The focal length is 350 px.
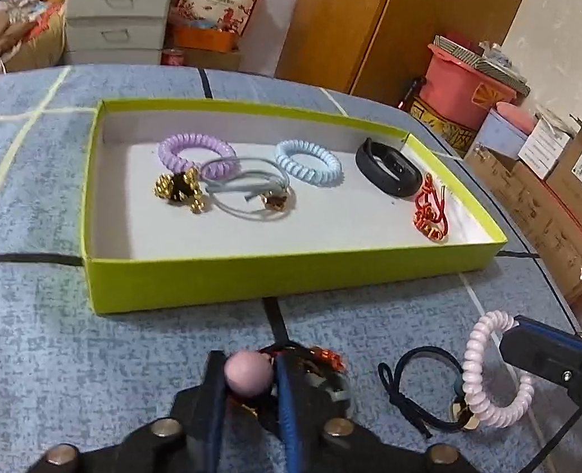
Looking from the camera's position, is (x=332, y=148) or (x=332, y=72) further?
(x=332, y=72)

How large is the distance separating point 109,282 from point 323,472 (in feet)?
0.318

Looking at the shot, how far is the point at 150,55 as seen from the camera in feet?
3.662

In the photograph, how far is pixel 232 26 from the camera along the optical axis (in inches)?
54.17

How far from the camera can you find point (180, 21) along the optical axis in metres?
1.263

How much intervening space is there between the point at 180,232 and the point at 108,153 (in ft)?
0.289

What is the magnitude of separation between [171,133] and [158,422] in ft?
0.680

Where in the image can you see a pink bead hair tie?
(248, 372)

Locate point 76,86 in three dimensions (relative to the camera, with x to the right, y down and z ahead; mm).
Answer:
(-201, -153, 267)

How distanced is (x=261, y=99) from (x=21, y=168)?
0.238 meters

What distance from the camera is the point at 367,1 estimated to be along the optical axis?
0.934m

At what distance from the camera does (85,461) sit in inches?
2.27

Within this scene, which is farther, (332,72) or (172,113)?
(332,72)

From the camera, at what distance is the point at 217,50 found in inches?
54.92

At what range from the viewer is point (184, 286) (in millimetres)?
131

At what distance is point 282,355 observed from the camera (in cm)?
11.1

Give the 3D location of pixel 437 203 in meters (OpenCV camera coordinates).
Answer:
(0.119, -0.029, 0.262)

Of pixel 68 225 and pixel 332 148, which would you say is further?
pixel 332 148
